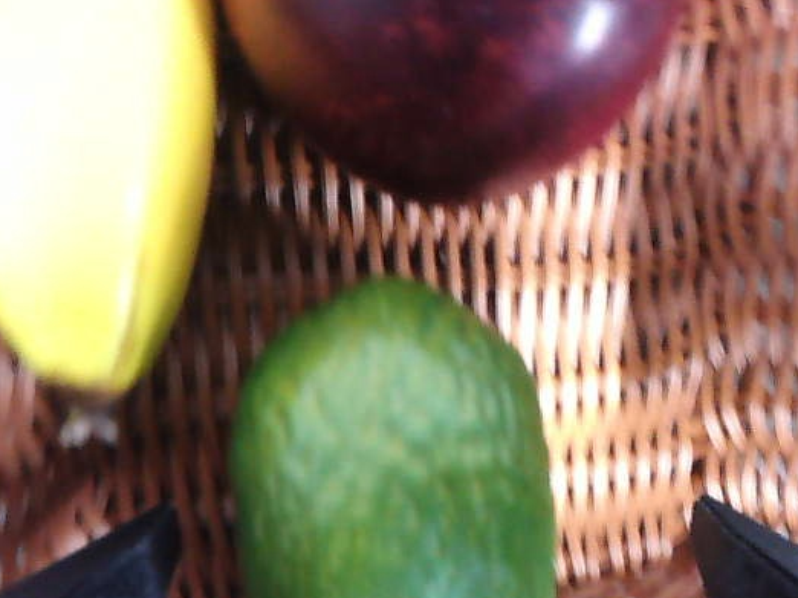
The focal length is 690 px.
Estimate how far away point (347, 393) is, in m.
0.103
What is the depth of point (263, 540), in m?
0.104
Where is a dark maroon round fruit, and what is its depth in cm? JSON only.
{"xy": [450, 69], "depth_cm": 8.8}
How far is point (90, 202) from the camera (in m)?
0.100
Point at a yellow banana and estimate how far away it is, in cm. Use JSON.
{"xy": [77, 169], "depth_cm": 9.9}
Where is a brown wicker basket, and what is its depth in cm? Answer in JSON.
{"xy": [656, 369], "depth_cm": 16.1}
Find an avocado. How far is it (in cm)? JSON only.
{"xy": [393, 507], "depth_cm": 10.0}
